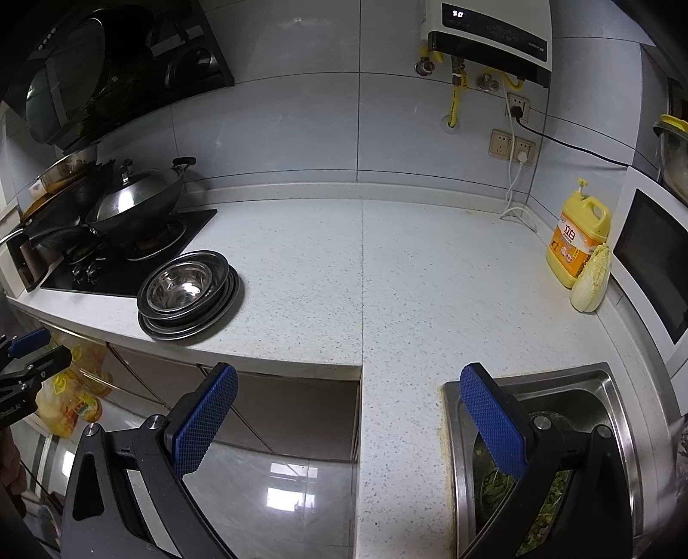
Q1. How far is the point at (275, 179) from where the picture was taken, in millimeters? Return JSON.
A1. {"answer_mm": 732}

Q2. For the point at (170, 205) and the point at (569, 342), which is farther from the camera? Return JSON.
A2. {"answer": "point at (170, 205)"}

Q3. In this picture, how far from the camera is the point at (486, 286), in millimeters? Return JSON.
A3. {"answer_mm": 461}

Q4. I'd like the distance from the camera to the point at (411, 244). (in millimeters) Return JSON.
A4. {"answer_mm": 562}

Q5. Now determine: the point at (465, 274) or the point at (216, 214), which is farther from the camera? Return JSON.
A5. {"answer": "point at (216, 214)"}

